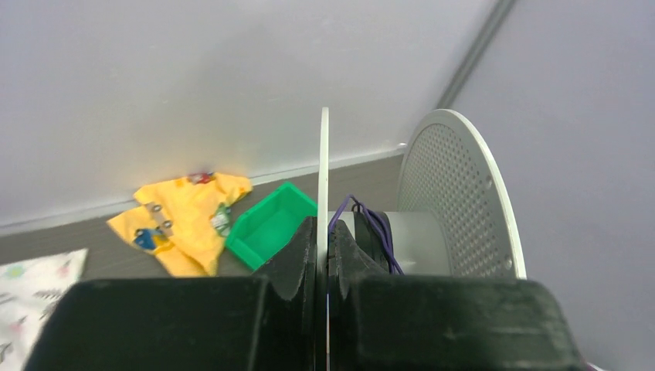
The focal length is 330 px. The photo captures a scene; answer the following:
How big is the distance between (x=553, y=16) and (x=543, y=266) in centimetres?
54.7

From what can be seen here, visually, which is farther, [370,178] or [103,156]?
[370,178]

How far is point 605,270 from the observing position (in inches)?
26.49

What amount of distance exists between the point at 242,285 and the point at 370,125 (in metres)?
0.886

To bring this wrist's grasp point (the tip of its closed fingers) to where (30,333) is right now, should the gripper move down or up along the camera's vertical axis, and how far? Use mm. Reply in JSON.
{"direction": "down", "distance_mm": 201}

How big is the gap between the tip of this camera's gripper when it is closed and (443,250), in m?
0.065

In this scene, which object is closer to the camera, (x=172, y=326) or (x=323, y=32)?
(x=172, y=326)

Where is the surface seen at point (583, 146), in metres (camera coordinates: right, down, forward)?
(0.518, -0.083, 0.667)

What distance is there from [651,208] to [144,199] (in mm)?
968

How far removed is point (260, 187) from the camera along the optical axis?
80.8 centimetres

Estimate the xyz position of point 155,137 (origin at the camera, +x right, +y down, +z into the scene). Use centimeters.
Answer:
(-32.2, -9.3, 62.3)

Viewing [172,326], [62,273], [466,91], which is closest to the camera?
[172,326]

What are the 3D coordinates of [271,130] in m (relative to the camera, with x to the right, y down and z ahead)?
(-0.124, -0.127, 0.743)

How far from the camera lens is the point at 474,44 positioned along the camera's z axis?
815 mm

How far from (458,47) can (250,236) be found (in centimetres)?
66.5

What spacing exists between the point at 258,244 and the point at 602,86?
0.737m

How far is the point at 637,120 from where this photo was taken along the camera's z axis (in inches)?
23.16

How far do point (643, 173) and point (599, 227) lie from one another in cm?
13.0

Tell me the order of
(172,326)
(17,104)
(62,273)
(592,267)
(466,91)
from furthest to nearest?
(466,91) > (592,267) > (62,273) > (17,104) > (172,326)

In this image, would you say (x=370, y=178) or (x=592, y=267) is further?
(x=370, y=178)

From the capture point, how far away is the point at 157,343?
0.097 feet

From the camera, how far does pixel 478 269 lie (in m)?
0.135

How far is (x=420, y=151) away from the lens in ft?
0.669

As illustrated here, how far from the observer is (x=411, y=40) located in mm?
727

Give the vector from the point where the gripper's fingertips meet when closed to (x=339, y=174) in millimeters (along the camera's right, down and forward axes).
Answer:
(35, -54, 752)

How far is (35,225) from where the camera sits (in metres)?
0.620

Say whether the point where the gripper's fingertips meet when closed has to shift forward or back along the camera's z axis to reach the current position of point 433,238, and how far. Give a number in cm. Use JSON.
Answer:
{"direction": "forward", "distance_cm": 2.3}
